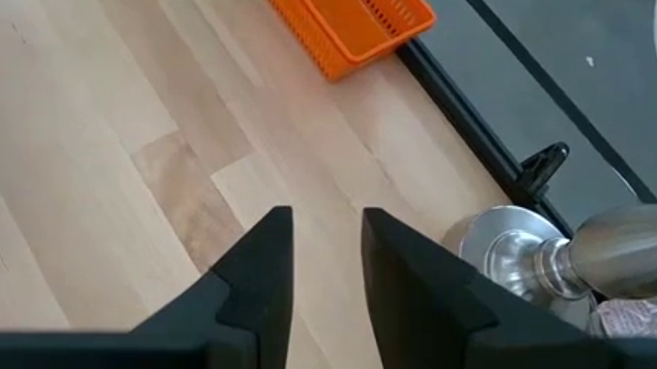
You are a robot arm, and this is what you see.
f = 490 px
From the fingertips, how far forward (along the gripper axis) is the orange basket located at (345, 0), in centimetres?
The orange basket located at (345, 0) is 44 cm ahead.
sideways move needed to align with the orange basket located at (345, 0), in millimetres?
Something like 50 mm to the right.
